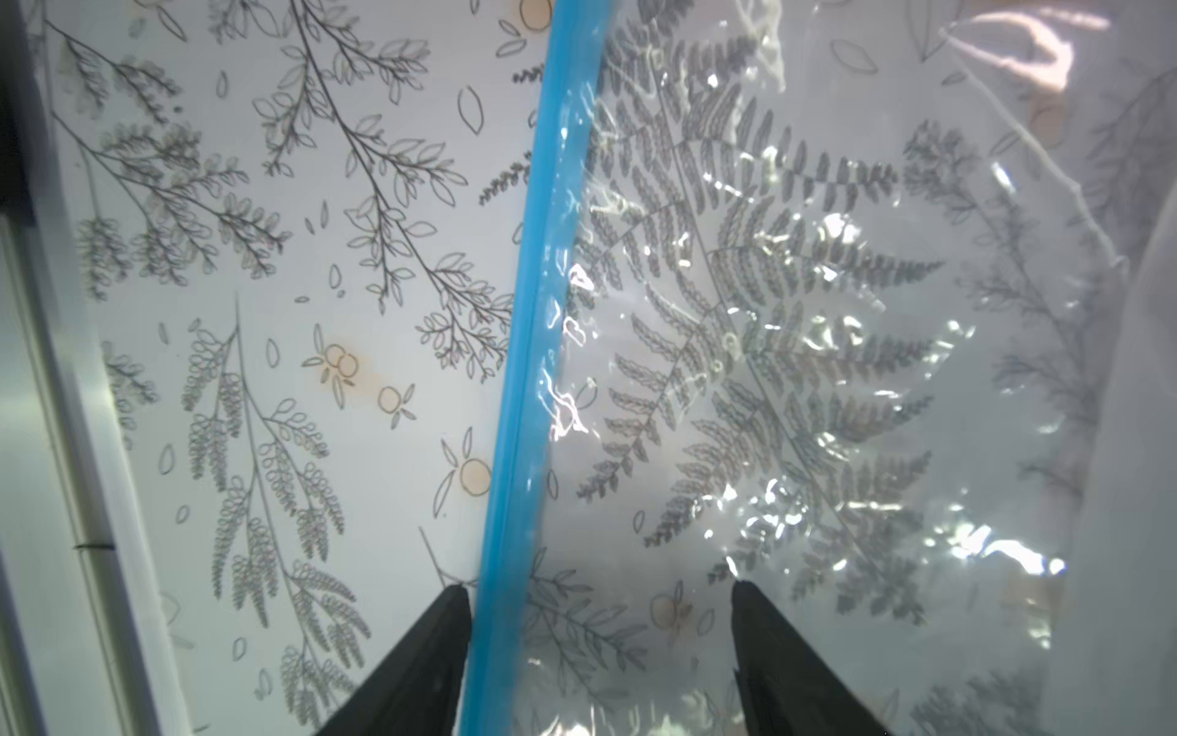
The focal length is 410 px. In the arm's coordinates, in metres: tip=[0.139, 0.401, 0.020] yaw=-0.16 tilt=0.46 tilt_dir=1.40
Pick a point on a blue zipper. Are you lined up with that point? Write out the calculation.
Blue zipper: pixel (528, 357)
Where the gripper would land: (596, 585)
Error right in the picture ≈ -0.017 m
Error up in the picture ≈ 0.054 m
Picture right, in the arm's axes = (cos(yaw), sin(yaw)) = (cos(-0.16), sin(-0.16)) = (0.987, -0.159)
Picture up, in the arm's axes = (-sin(yaw), cos(yaw)) = (0.159, 0.987)
Move = error right × picture right + error up × picture up = -0.017 × (0.987, -0.159) + 0.054 × (0.159, 0.987) = (-0.008, 0.056) m
New position = tip + move = (0.139, 0.401) + (-0.008, 0.056) = (0.131, 0.457) m
Distance to move = √((-0.008)² + 0.056²) = 0.057 m
Lined up (within 0.02 m)? 0.057 ≥ 0.02, so no
